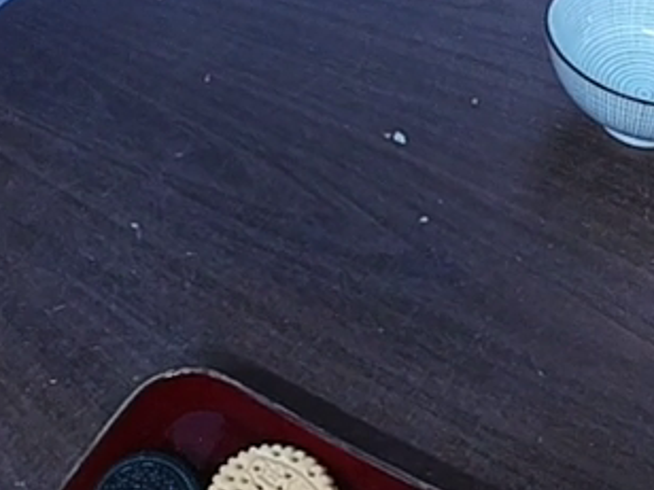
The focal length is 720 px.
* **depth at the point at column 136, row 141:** 15.6 inches
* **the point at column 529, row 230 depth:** 12.7 inches
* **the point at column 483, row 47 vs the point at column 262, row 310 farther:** The point at column 483, row 47
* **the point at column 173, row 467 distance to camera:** 10.3 inches
